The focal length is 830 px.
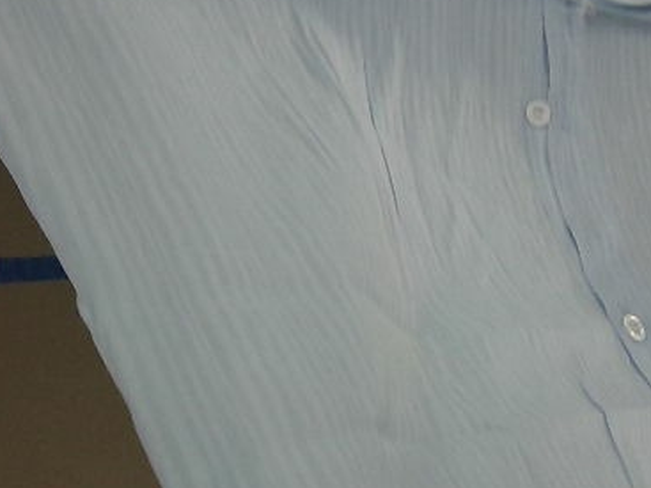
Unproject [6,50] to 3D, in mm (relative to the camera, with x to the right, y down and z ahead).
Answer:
(-84, -51, 217)

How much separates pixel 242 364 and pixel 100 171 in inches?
2.43

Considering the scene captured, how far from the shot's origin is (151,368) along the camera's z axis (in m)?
0.187

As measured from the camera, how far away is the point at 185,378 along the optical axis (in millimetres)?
186

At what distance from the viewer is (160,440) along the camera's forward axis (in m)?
0.181

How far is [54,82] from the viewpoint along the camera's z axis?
0.216m

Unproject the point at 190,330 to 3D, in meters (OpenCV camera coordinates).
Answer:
(-0.031, 0.020, 0.190)

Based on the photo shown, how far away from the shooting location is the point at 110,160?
208 millimetres

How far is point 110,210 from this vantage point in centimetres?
20.3

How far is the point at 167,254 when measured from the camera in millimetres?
199

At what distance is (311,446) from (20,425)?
0.576ft

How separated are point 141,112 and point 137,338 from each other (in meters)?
0.062

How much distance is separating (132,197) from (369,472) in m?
0.089

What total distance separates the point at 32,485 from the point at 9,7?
0.189 metres

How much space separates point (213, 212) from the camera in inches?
8.23

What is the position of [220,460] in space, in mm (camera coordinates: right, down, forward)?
(-23, 48, 179)

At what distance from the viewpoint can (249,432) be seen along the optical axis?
0.182 m

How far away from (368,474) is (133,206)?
8.7 cm
